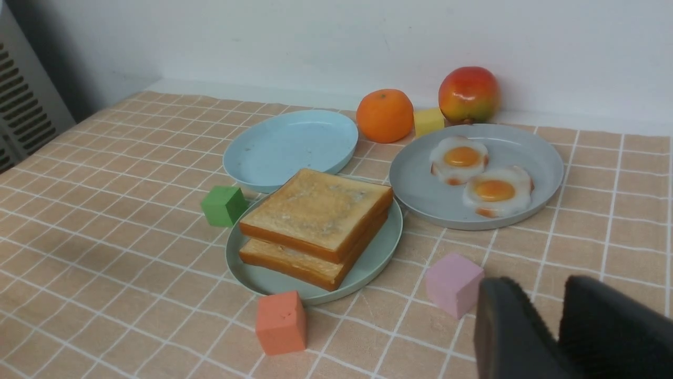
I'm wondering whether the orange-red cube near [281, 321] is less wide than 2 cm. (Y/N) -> N
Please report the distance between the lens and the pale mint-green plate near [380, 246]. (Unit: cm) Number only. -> 48.8
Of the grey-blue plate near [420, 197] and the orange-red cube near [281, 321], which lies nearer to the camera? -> orange-red cube
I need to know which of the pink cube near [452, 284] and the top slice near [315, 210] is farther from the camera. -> top slice
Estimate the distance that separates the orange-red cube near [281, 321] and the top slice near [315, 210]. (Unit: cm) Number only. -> 13.0
